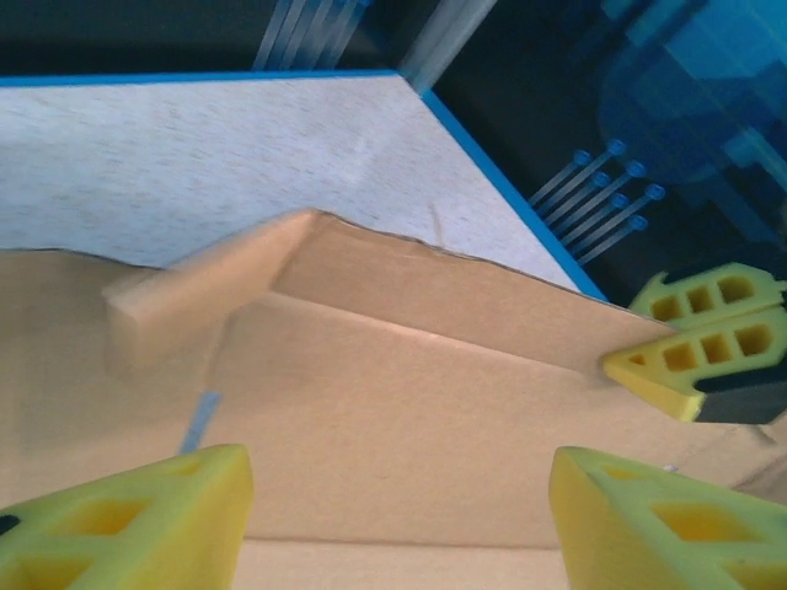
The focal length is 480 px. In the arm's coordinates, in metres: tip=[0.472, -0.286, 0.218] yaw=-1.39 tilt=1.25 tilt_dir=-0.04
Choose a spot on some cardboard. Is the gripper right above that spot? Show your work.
Cardboard: pixel (406, 381)
Going straight down, the gripper lands: below the picture
Gap right in the picture ≈ 0.039 m
Gap up in the picture ≈ 0.059 m
Picture right, in the arm's axes = (cos(yaw), sin(yaw)) = (cos(-1.39), sin(-1.39)) = (0.180, -0.984)
Picture up, in the arm's axes = (-sin(yaw), cos(yaw)) = (0.984, 0.180)
Move = gap right × picture right + gap up × picture up = 0.039 × (0.180, -0.984) + 0.059 × (0.984, 0.180) = (0.065, -0.028) m
New position = tip + move = (0.472, -0.286) + (0.065, -0.028) = (0.537, -0.314) m
Length of the move = √(0.065² + (-0.028)²) = 0.071 m
Lined up (within 0.02 m)? 0.071 ≥ 0.02, so no
